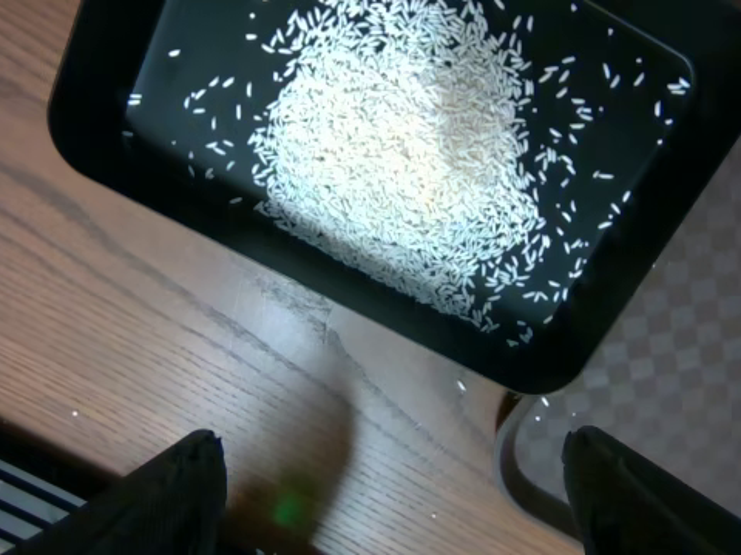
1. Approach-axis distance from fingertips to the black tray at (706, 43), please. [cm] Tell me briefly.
About 17.6 centimetres along the axis.
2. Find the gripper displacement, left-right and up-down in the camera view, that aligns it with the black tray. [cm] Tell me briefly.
Move 14.2 centimetres to the right and 6.9 centimetres up.
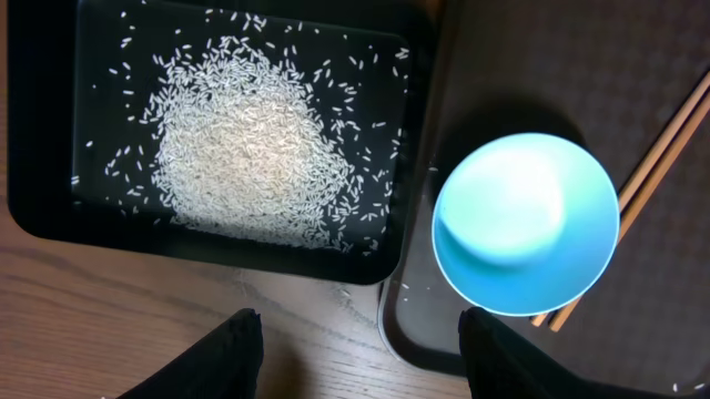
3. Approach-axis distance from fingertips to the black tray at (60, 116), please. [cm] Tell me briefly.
About 19.2 centimetres along the axis.
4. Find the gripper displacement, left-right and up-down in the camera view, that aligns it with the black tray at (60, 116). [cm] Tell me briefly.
Move 21.9 centimetres to the left and 1.2 centimetres up.
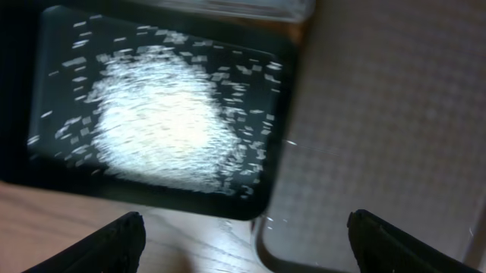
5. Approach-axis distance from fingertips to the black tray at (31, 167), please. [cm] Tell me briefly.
About 14.5 centimetres along the axis.
